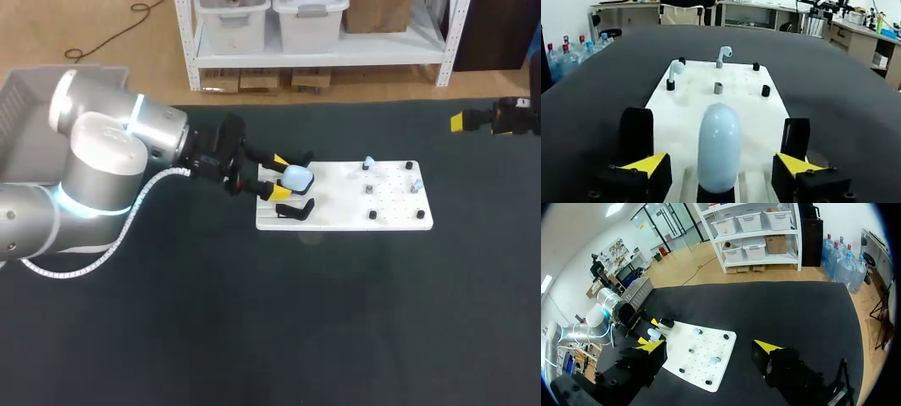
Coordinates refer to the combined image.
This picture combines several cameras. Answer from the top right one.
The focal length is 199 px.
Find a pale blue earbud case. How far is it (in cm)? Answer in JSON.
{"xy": [718, 144], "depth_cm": 9.5}
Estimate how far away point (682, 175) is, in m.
0.132
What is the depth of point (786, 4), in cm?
261.5
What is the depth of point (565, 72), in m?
1.326
